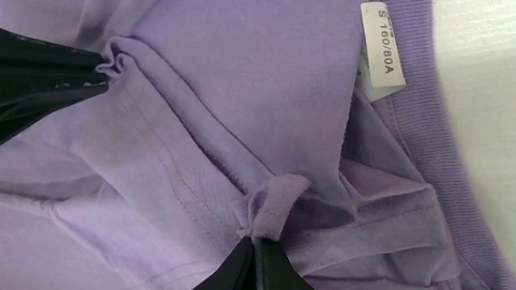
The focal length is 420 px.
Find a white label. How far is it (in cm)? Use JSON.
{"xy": [381, 46], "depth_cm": 12.5}
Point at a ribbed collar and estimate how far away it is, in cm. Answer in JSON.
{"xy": [429, 88], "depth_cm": 13.6}
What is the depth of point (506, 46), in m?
0.124
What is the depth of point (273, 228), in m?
0.138
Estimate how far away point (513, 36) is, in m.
0.122
